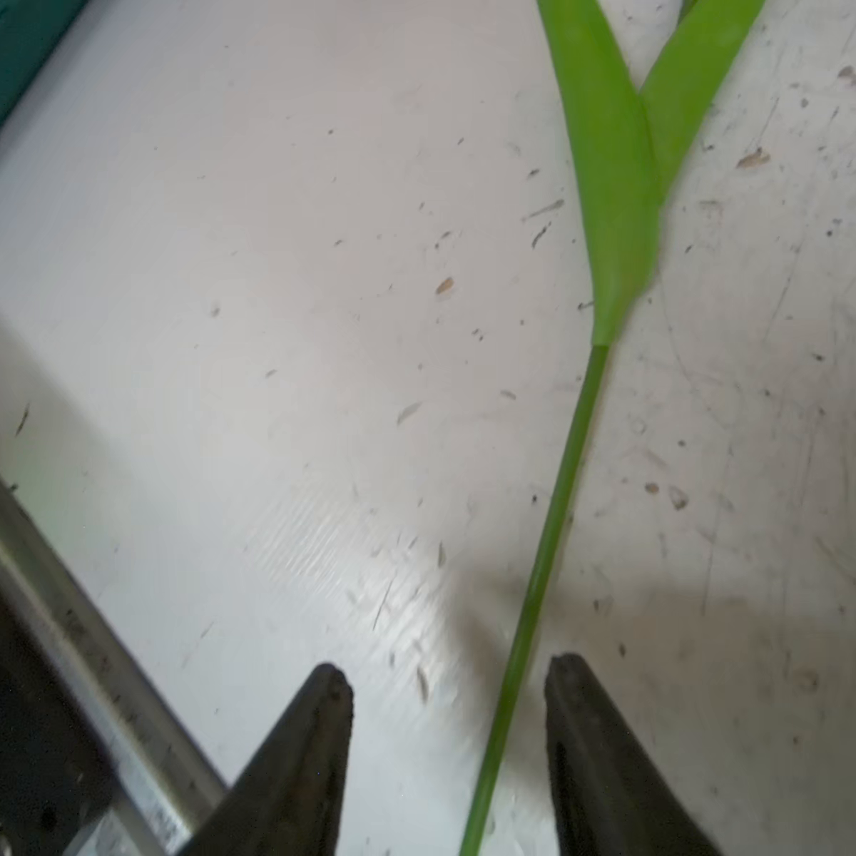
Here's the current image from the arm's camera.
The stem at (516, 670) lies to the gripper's right.
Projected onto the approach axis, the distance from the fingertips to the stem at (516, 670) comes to 1.0 in.
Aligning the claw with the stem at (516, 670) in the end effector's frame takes 0.8 in to the right and 1.1 in down.
